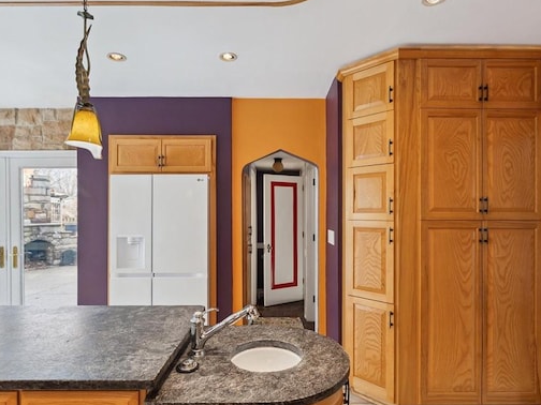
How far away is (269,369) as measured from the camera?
4.93ft

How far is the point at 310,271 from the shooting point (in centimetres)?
444

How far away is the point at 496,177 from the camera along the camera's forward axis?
230 cm

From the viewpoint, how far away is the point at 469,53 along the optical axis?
7.62ft

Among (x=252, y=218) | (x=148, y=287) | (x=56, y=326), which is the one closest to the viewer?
(x=56, y=326)

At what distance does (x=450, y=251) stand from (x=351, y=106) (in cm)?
127

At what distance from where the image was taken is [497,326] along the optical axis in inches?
89.9

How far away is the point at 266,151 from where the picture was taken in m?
3.43

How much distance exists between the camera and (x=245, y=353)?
1.52m

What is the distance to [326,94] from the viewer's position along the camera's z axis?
10.7 feet

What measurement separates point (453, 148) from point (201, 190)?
2.00 metres

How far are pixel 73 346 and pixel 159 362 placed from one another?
41 cm

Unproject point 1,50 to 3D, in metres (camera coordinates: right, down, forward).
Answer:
(-1.88, -1.06, 2.42)

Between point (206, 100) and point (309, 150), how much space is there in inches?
44.8

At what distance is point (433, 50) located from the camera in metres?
2.32

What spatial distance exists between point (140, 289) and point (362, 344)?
1901 millimetres

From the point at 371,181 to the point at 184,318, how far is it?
1584mm

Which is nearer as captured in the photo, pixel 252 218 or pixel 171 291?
pixel 171 291

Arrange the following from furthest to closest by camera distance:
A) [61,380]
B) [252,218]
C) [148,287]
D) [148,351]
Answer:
1. [252,218]
2. [148,287]
3. [148,351]
4. [61,380]

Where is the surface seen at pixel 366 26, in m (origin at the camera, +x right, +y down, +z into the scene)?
(0.58, -1.07, 2.08)

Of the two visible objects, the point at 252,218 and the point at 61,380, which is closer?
the point at 61,380

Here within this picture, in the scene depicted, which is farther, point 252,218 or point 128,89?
point 252,218

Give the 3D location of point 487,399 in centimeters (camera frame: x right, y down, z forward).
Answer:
(149, 135, 228)
